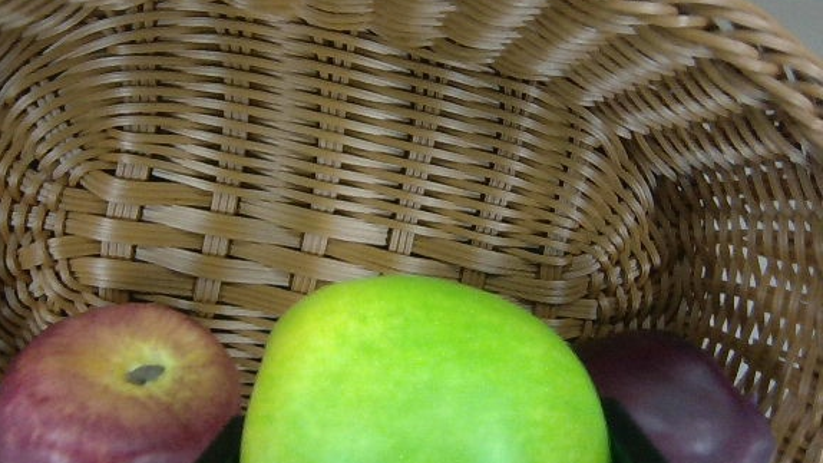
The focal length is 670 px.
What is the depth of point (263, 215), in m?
0.241
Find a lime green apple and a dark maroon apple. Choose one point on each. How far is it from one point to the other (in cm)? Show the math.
Lime green apple: pixel (416, 402), depth ≈ 12.6 cm
Dark maroon apple: pixel (113, 400), depth ≈ 18.6 cm
Gap in the image plane ≈ 8.2 cm
Depth gap = 18.6 - 12.6 = 6.0 cm
Straight-line distance = sqrt(gap in the image plane^2 + depth gap^2) = sqrt(8.2^2 + 6.0^2) = 10.2 cm
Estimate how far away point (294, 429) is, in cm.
12.6
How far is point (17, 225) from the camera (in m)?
0.234
